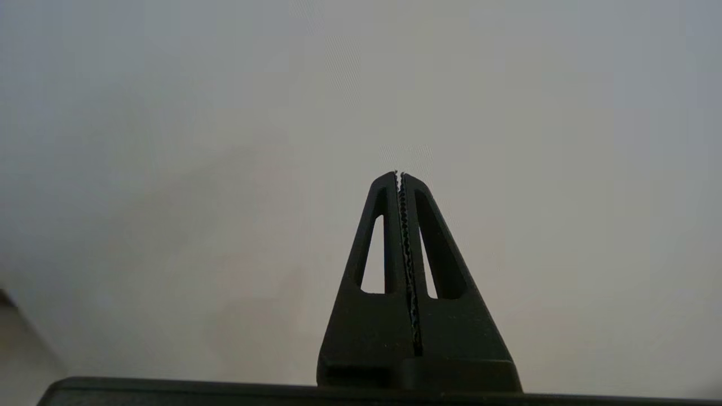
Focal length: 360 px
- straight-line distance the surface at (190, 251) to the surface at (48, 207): 0.15 metres
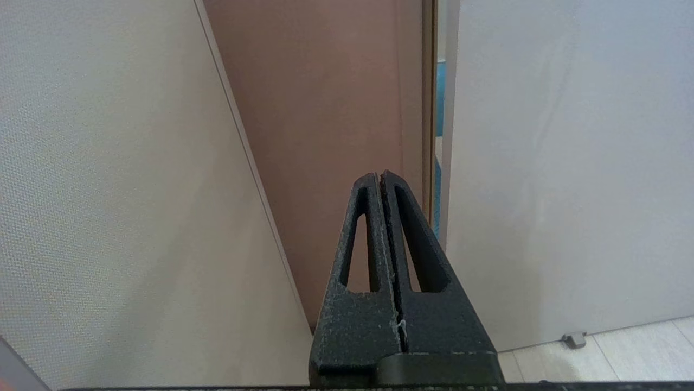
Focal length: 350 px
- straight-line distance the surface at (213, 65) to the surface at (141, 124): 0.19 metres
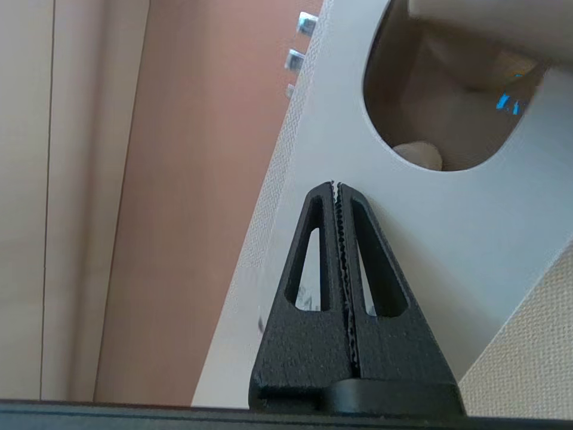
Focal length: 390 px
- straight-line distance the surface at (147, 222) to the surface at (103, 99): 0.16 metres
